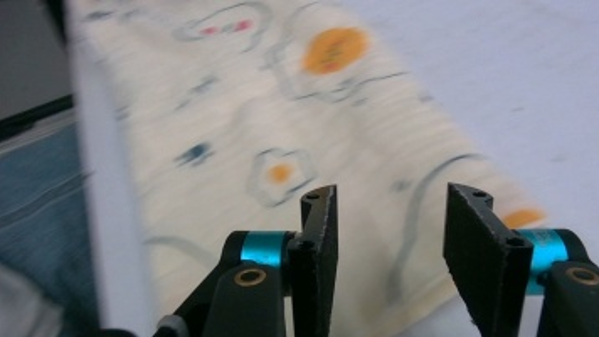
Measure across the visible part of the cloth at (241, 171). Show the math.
Actual size ≈ 16.1 cm
Opposite edges: (151, 257), (379, 42)
Size in the image = √((379 − 151)² + (257 − 42)²) = 313 px
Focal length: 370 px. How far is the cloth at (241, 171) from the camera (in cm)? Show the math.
Depth = focal length × actual size / size in the image = 370 × 16.1 / 313 = 19.0 cm
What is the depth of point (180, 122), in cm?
19.7
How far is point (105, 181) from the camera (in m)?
0.182
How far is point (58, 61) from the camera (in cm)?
132.4
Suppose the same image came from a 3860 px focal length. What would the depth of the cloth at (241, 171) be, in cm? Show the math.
Depth = focal length × actual size / size in the image = 3860 × 16.1 / 313 = 198.5 cm
